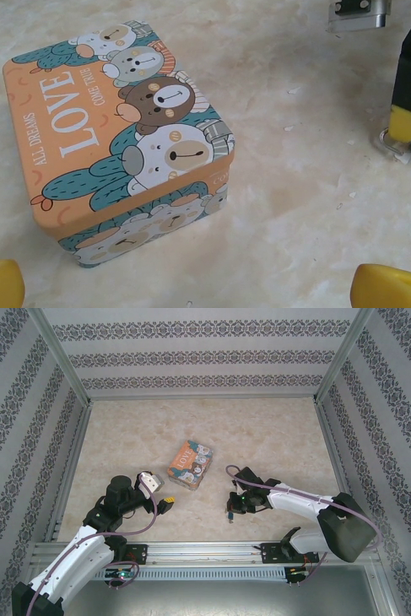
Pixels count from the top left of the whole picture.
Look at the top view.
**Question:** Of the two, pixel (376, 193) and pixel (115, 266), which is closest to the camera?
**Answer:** Pixel (115, 266).

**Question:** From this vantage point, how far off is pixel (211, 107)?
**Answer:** Approx. 23 centimeters.

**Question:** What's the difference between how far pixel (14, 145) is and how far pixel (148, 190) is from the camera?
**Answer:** Approx. 11 centimeters.

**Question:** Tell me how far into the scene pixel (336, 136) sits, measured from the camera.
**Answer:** Approx. 31 centimeters.

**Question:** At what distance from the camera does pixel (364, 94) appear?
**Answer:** Approx. 34 centimeters.

